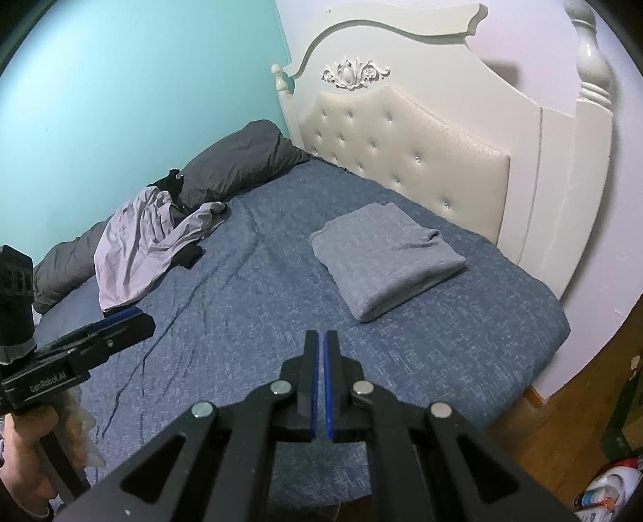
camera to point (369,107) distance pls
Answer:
About 620 millimeters.
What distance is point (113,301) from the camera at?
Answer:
Roughly 617 millimeters from the viewpoint.
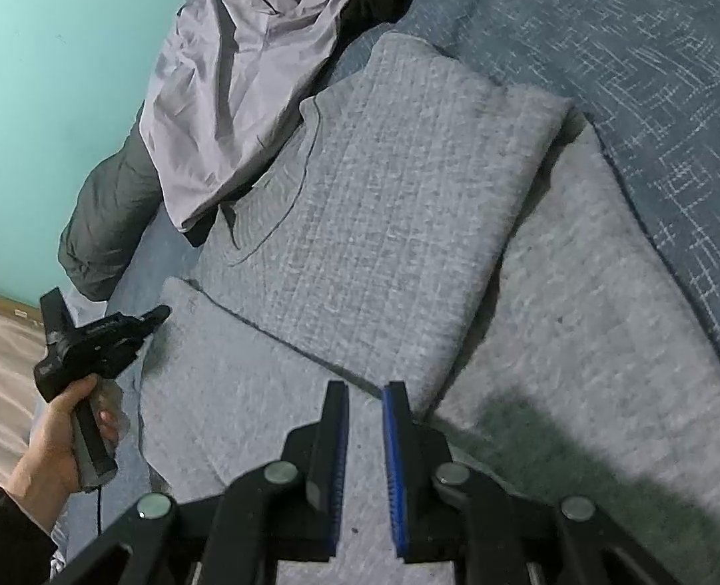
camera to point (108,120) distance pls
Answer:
About 1016 millimeters.
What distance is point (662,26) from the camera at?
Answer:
Roughly 127 millimeters from the viewpoint.
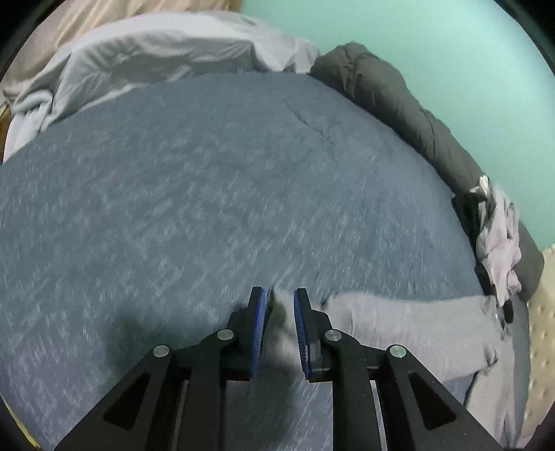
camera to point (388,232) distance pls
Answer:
About 274 millimeters.
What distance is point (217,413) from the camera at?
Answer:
Roughly 41 millimeters from the viewpoint.
